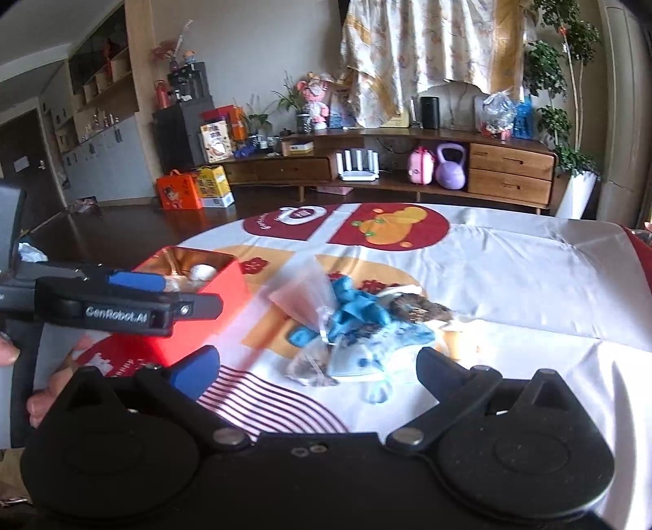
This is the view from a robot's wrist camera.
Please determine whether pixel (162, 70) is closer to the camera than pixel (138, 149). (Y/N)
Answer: Y
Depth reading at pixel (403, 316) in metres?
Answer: 0.30 meters
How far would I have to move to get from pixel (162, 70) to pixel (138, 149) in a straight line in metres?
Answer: 0.82 meters
